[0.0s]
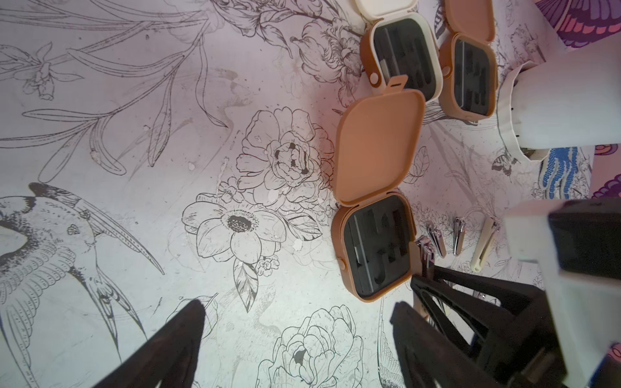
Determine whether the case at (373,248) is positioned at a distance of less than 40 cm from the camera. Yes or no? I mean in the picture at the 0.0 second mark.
Yes

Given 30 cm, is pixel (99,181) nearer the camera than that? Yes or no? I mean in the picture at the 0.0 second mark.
Yes

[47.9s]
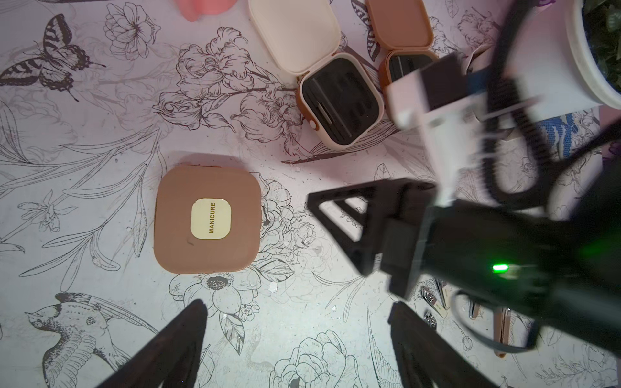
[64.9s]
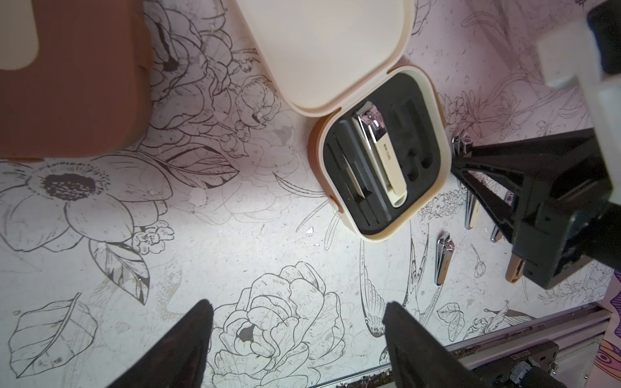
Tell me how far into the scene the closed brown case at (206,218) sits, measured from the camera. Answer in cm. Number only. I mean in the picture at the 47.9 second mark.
23.8

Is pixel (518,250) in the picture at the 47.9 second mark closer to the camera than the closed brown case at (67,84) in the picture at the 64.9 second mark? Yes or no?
No

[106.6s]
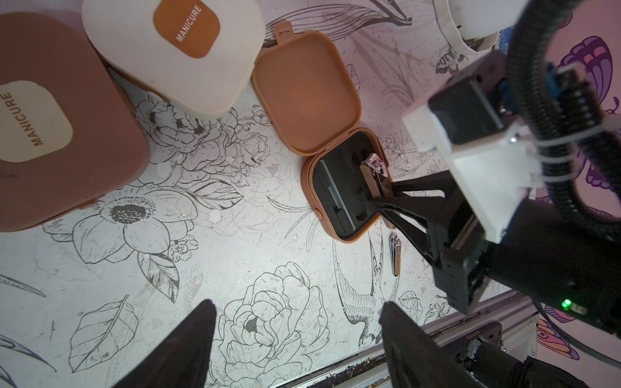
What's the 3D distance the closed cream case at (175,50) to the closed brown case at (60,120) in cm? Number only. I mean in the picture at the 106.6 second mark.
8.6

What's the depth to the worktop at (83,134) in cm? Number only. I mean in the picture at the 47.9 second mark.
23.7

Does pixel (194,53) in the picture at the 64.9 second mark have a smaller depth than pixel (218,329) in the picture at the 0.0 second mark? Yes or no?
Yes

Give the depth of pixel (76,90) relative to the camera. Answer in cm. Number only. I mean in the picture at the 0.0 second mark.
16.9

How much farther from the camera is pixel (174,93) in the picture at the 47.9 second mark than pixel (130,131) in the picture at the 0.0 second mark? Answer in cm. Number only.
8.2

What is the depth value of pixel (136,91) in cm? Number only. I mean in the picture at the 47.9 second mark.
25.4

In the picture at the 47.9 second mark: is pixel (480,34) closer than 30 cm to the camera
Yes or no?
No

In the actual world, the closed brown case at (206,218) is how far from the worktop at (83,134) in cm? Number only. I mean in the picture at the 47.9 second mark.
15.9

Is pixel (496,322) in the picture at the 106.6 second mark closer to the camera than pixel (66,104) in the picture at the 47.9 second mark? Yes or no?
No

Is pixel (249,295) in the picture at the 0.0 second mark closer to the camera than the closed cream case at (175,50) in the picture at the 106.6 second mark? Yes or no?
No

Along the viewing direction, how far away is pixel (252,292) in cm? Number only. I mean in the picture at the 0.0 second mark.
22.1

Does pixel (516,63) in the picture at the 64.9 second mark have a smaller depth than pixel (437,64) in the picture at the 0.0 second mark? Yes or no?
Yes

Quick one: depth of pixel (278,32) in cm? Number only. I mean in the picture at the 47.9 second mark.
27.7

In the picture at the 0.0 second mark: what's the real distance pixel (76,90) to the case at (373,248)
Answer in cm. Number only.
31.0

